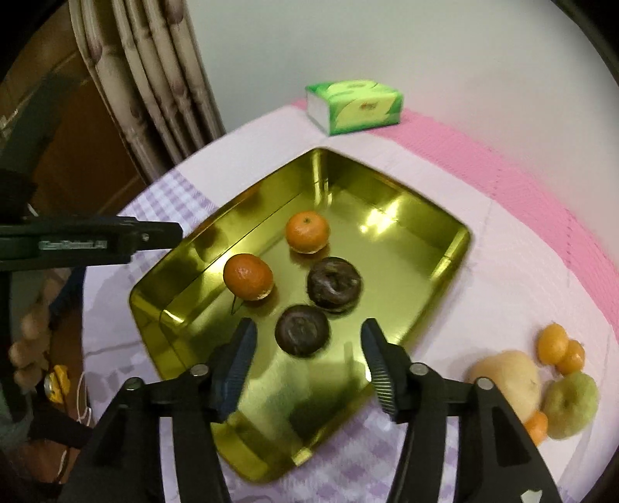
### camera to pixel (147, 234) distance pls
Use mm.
114 millimetres.

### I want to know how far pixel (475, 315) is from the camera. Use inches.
6.5 inches.

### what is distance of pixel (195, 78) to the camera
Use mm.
667 millimetres.

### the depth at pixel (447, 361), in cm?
15.0 centimetres.

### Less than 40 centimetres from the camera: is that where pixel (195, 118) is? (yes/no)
No.

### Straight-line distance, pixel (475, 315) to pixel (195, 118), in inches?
44.4 inches.

